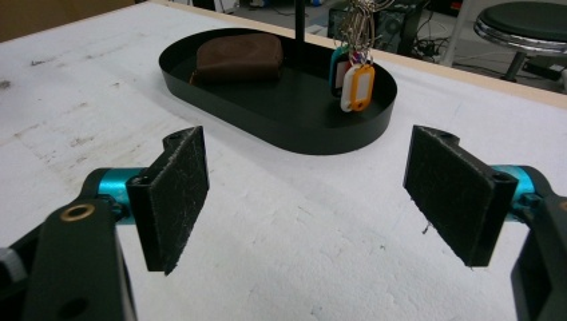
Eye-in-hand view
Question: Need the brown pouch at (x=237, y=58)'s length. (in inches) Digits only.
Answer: 4.1

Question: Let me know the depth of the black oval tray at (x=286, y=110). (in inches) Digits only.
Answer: 12.3

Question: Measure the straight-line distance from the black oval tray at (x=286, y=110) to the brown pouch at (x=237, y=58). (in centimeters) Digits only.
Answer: 9.9

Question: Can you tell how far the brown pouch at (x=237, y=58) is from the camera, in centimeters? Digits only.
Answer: 35.1

